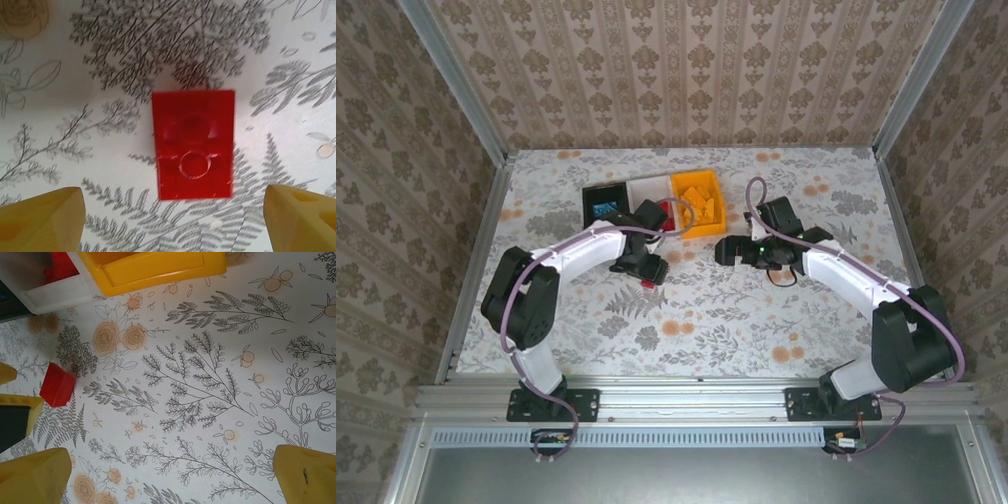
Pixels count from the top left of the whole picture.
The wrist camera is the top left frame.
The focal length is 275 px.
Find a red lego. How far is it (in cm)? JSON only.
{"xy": [193, 144], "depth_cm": 10.8}
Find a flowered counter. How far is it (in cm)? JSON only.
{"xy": [308, 34], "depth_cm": 11.9}
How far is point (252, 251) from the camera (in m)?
0.153
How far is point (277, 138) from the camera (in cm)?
13.4
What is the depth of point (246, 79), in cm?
12.5
